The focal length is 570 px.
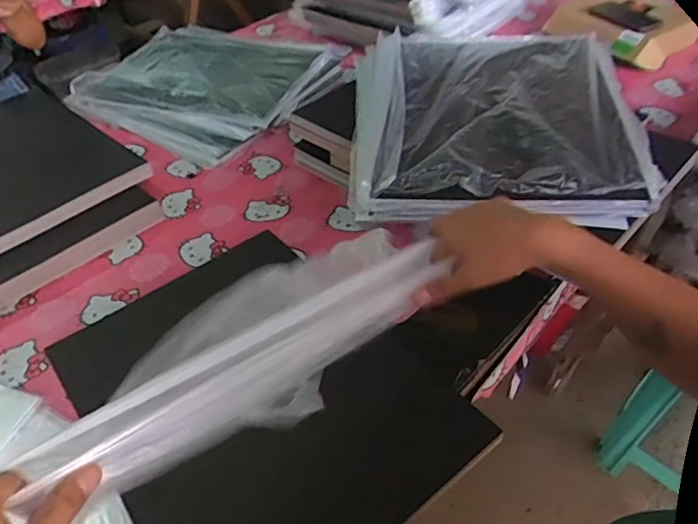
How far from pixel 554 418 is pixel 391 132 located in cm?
127.1

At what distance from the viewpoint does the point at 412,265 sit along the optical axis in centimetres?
52.9

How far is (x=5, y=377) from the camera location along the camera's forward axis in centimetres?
81.1

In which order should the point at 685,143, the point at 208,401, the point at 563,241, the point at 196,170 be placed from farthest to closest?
the point at 196,170
the point at 685,143
the point at 563,241
the point at 208,401

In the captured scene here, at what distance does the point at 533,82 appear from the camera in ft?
3.546

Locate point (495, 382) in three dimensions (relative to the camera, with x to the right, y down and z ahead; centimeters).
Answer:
(22.0, 18.0, 84.9)

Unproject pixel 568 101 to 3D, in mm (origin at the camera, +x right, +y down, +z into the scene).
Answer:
(394, -289, 1017)

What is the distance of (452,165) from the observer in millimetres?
849

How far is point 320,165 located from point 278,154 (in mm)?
134

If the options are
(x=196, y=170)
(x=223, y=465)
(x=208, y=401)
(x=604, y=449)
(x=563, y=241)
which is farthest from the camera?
(x=604, y=449)

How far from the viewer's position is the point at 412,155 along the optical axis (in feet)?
2.996

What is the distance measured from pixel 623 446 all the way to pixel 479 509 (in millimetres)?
425

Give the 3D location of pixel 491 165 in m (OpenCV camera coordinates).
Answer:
(0.218, -0.149, 0.868)

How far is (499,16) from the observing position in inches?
68.47

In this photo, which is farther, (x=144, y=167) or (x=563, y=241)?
(x=144, y=167)

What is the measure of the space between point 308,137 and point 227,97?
1.188 ft

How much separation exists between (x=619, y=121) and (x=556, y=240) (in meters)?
0.588

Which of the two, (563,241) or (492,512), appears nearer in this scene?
(563,241)

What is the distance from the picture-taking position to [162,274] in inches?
37.47

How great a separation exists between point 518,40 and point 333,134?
0.510 metres

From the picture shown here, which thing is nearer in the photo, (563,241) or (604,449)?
(563,241)

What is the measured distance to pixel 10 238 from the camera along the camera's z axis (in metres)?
0.982

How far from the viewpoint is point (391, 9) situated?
147.4cm
